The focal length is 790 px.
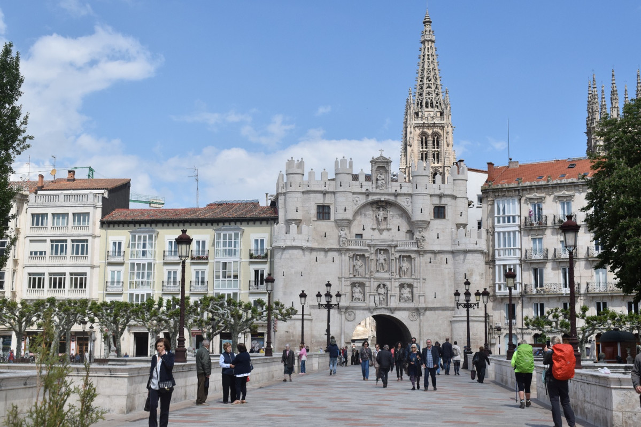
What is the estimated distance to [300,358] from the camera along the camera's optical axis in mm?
41188

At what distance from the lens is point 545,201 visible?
233 feet

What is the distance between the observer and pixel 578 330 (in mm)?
58656

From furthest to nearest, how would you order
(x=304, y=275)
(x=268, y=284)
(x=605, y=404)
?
(x=304, y=275), (x=268, y=284), (x=605, y=404)

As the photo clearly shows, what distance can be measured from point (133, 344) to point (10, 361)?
21.0 m

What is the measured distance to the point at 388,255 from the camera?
233 ft

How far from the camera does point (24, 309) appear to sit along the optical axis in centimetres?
5644

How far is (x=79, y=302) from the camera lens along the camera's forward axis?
62156 mm

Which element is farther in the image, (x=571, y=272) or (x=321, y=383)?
(x=321, y=383)

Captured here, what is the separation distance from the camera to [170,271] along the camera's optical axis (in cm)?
7162

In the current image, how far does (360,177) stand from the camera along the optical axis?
2832 inches

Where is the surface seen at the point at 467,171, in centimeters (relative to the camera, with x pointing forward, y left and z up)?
(7638, -1414, 401)

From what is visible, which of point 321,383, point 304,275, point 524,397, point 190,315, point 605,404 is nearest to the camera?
point 605,404

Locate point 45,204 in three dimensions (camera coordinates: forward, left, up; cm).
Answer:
(7062, 2449, 76)

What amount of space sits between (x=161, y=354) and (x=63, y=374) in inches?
157

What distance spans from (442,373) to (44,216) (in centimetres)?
4265

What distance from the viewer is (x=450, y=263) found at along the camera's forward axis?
71625 mm

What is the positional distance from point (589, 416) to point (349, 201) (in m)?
55.3

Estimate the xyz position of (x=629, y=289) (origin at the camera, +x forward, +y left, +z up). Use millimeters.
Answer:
(34781, -13535, -3349)

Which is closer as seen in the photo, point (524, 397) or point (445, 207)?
point (524, 397)

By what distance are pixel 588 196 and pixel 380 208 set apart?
35.9 m

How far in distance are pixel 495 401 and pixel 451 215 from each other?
50.5m

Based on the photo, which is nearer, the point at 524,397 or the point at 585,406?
the point at 585,406
